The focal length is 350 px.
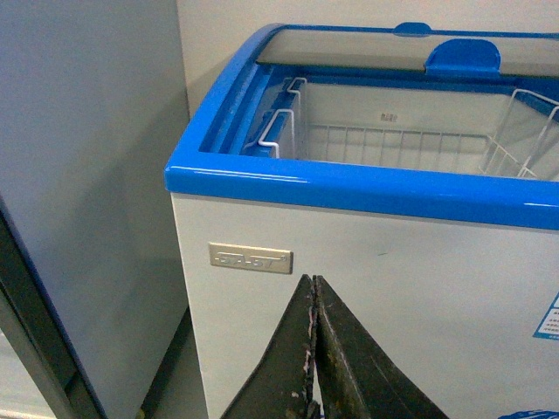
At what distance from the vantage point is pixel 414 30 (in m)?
0.643

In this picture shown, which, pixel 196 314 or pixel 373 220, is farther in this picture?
pixel 196 314

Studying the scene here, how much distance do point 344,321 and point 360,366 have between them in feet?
0.043

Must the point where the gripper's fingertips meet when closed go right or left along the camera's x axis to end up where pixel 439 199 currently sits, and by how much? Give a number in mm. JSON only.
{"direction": "right", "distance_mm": 101}

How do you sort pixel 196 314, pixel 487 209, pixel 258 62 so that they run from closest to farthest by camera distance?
pixel 487 209 < pixel 196 314 < pixel 258 62

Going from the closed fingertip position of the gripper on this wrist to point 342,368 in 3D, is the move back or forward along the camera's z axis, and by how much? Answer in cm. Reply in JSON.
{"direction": "back", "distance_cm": 3.4}

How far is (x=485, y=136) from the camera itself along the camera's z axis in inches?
28.23

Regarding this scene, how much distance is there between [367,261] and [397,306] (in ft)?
0.184

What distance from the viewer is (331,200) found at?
0.252 metres

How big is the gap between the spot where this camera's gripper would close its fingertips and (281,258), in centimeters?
18.9

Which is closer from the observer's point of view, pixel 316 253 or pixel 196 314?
pixel 316 253

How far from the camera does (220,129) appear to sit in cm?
32.1

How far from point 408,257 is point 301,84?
0.434m

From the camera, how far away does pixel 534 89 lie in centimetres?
61.2

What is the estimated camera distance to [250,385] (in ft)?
0.202

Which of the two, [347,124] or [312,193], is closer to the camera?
[312,193]

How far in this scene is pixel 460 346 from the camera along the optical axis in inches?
12.34

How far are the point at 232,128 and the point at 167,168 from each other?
0.092 metres

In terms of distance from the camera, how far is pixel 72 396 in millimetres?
526

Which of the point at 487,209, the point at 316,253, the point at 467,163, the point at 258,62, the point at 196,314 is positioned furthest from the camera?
the point at 467,163

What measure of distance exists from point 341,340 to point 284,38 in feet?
1.831

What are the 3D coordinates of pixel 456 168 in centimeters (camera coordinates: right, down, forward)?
(39.0, -10.3, 76.2)

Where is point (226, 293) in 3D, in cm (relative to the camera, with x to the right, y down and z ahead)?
(-4.9, 7.3, 32.3)

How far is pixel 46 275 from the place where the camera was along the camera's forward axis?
454 millimetres

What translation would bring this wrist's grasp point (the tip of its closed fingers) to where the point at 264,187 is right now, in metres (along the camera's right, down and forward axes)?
(-0.020, -0.042, 0.155)

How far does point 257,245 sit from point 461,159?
2.087ft

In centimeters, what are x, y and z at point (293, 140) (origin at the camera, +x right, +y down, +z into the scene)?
(2.0, -11.0, 51.4)
